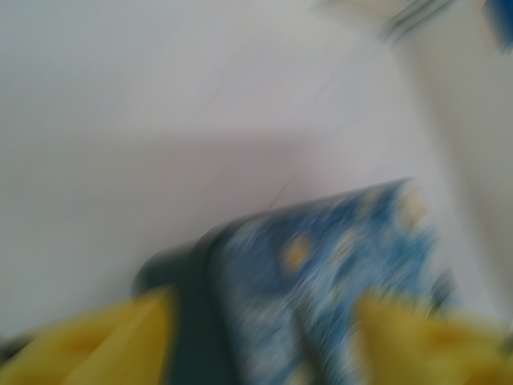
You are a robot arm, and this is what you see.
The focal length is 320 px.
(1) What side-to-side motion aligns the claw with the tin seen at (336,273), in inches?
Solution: Right 1.3 in.
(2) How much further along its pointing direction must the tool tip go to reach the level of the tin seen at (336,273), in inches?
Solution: 1.6 in.
